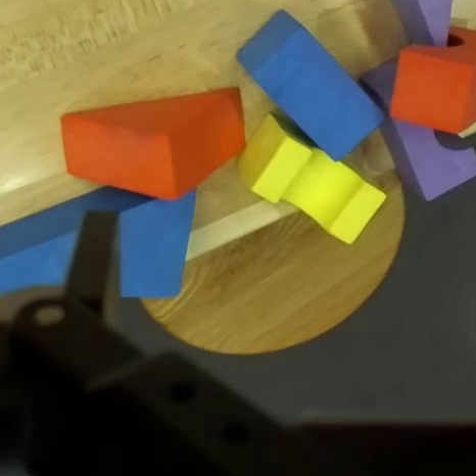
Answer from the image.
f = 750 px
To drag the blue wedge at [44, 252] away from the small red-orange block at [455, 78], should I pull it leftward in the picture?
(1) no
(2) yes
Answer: 2
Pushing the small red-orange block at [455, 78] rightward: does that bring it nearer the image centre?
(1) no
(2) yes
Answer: 1
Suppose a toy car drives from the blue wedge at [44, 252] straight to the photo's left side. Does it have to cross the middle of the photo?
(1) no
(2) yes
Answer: 1
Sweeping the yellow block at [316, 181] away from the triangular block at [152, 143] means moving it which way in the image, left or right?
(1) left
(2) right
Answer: 2
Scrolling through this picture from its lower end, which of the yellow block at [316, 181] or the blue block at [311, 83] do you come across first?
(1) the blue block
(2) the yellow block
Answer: 2
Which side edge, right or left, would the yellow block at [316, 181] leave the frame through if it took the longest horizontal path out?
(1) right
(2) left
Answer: 2
